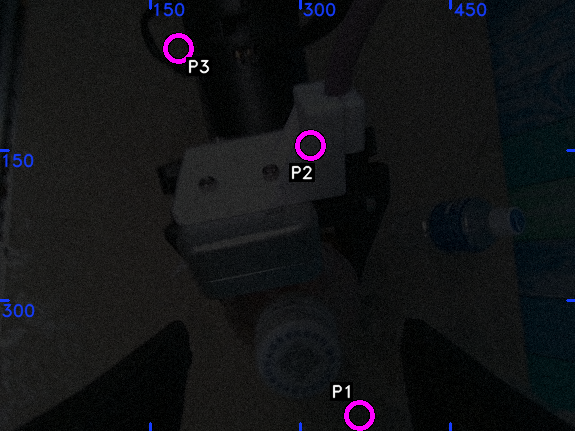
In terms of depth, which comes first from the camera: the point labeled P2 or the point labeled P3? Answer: point labeled P2
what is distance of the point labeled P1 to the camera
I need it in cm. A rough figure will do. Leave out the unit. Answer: 43
